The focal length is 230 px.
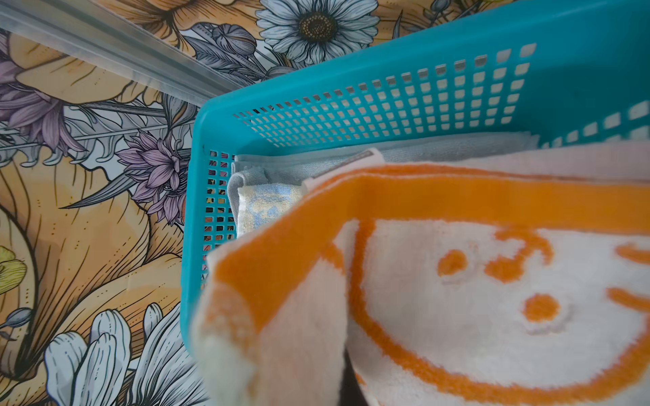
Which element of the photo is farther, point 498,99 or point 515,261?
point 498,99

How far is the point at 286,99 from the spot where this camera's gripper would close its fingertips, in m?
0.177

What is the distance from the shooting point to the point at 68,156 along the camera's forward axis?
0.233 metres

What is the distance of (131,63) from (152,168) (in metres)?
0.115

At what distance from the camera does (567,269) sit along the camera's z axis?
0.277 ft

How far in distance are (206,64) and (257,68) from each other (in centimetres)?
7.0

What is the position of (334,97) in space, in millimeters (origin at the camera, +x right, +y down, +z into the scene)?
(15, -77, 193)

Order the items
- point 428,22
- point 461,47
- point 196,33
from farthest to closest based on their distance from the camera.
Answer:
1. point 196,33
2. point 428,22
3. point 461,47

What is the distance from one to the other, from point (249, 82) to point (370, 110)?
232 mm

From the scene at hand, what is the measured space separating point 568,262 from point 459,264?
0.036 m

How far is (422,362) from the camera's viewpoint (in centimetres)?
9.2

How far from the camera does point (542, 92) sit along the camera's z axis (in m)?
0.145

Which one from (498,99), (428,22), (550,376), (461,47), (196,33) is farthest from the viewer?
(196,33)

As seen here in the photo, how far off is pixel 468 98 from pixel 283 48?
20.9 centimetres

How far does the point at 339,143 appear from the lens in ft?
0.880

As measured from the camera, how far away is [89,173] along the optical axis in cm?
24.7

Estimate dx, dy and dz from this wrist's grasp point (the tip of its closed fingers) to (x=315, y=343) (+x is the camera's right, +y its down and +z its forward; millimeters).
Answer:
(0, -10, -26)

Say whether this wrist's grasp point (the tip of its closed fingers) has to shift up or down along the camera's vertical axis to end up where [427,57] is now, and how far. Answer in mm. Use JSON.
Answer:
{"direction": "up", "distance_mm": 131}

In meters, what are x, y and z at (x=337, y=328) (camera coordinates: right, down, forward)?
(0.007, 0.041, 0.075)

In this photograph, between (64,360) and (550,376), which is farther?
(64,360)

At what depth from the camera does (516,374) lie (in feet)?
0.287

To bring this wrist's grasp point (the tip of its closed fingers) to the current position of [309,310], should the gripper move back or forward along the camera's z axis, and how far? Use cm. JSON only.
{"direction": "back", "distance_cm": 2.4}

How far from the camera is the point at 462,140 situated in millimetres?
188

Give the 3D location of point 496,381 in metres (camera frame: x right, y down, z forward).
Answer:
(0.070, 0.067, 0.088)

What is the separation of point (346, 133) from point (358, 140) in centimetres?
1.8

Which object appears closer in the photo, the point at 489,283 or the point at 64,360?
the point at 489,283

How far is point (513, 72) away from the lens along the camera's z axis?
140mm
